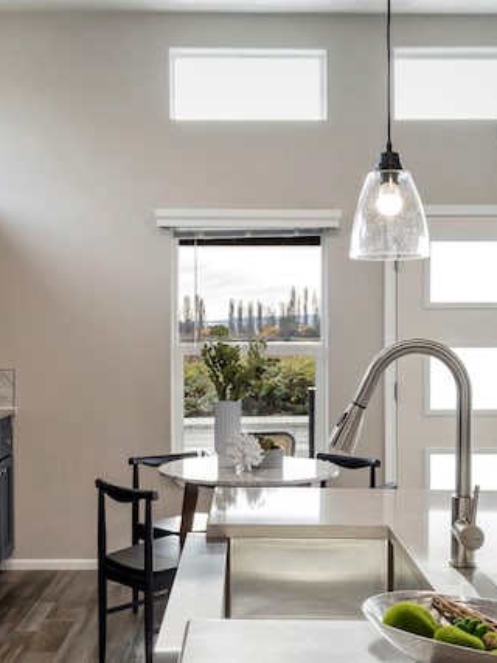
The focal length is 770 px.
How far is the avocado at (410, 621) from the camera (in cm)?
89.5
